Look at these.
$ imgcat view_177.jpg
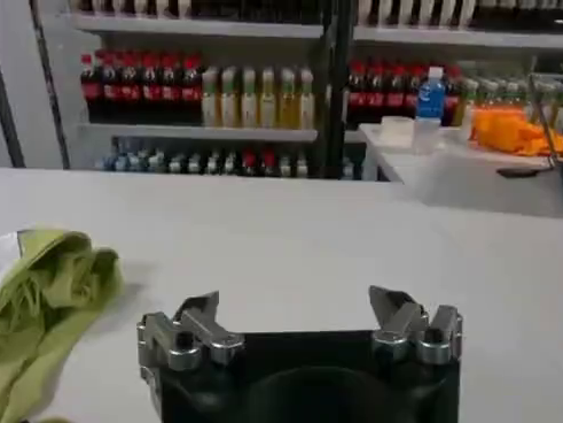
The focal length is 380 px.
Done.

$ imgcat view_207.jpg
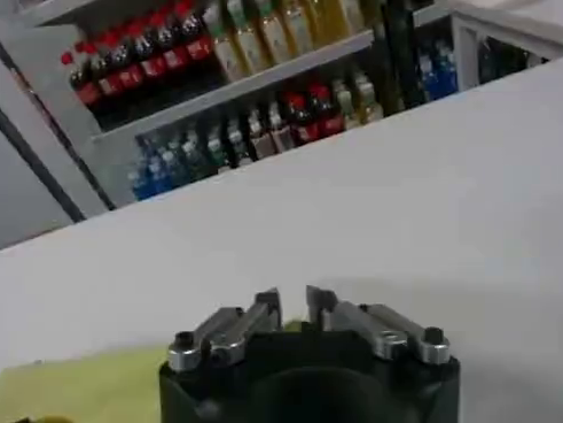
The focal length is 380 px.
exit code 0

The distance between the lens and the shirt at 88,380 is two hundred seventy millimetres.
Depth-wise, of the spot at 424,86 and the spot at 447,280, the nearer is the spot at 447,280.
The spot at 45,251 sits four hundred eighty-one millimetres from the camera.
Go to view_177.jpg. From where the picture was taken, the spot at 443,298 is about four hundred thirteen millimetres away.
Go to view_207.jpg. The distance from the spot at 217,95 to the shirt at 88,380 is nine hundred forty-two millimetres.
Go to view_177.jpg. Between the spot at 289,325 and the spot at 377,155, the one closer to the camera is the spot at 289,325.
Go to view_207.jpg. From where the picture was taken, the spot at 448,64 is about one thousand one hundred nine millimetres away.
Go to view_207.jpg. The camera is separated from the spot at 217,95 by one thousand ninety-five millimetres.
